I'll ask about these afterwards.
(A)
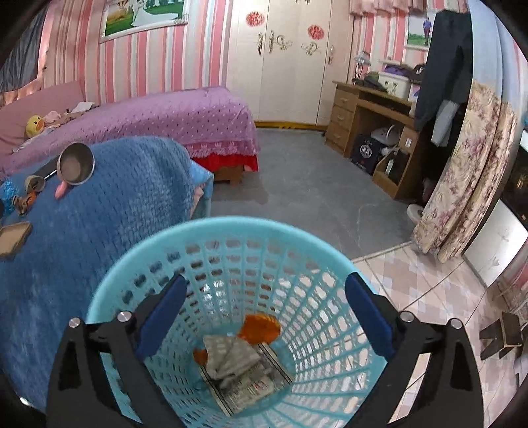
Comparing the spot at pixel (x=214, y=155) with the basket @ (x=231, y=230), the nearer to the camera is the basket @ (x=231, y=230).
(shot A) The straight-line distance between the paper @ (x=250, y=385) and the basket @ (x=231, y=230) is 24.0 cm.
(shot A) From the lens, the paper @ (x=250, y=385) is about 22.5 cm away.
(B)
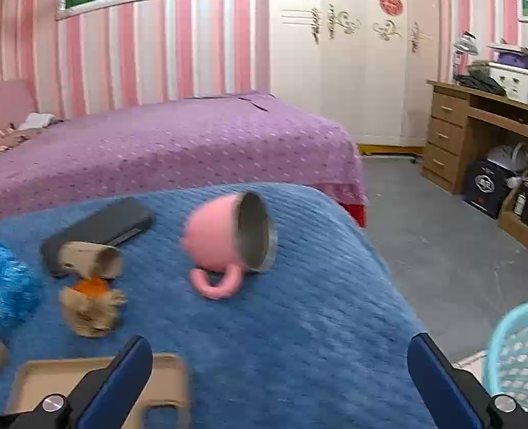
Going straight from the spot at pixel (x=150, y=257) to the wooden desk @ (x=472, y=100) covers 201.8 cm.
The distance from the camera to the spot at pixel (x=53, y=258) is 31.3 cm.
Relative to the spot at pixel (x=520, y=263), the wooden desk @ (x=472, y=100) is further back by 44.4 cm.
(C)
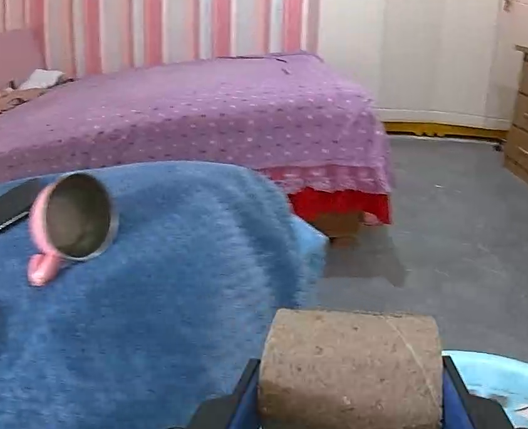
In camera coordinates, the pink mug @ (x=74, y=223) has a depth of 35.6 cm.
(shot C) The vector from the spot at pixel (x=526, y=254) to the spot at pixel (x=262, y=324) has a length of 122.5 cm.
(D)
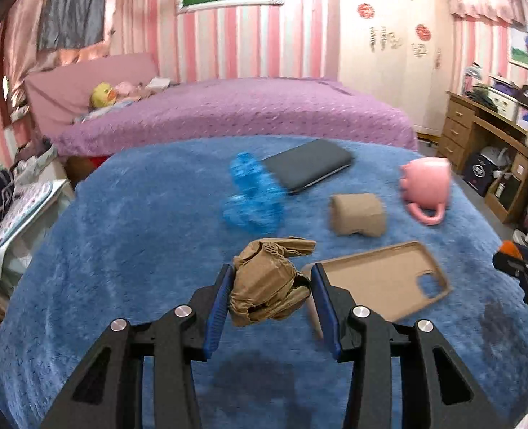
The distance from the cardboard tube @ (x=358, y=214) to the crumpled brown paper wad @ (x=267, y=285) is 15.4 cm.
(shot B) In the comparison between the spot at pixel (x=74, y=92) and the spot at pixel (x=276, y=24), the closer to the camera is the spot at pixel (x=276, y=24).
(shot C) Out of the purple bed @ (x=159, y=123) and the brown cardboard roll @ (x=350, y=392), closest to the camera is the brown cardboard roll.
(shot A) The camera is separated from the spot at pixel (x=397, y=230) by 102.1 cm.
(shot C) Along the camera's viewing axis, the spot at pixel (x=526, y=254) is 112.9 cm out.
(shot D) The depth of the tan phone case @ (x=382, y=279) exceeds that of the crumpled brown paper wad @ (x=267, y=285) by 8.3 cm.
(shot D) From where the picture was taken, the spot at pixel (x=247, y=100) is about 91.9 cm away.
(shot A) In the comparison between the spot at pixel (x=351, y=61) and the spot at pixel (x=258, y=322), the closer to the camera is the spot at pixel (x=258, y=322).
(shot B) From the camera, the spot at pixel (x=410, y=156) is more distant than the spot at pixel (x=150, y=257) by 226.8 cm.
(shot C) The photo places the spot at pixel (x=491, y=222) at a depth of 133.9 cm.
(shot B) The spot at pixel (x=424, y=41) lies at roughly 221.8 cm from the camera.
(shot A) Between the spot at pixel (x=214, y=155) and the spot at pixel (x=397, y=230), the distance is 111.9 cm.
